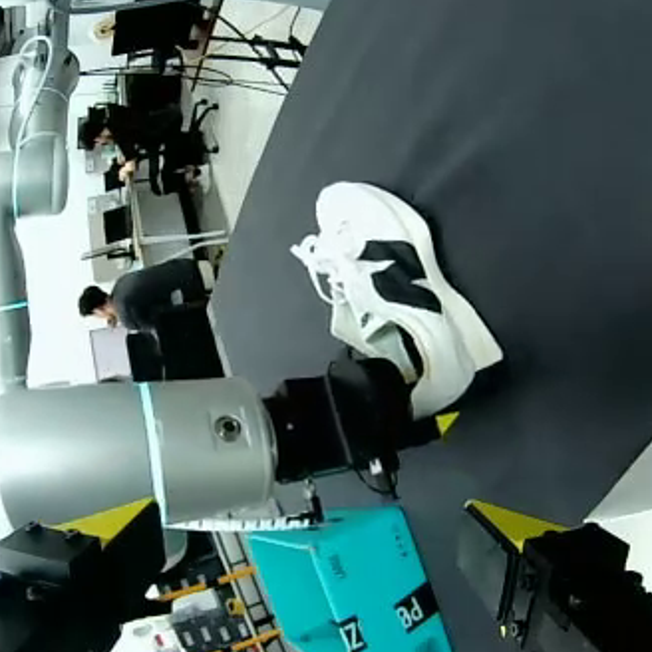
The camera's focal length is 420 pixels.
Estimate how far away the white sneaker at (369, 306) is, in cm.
43.7
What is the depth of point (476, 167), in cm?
35.8
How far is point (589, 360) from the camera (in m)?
0.298
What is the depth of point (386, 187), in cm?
47.8
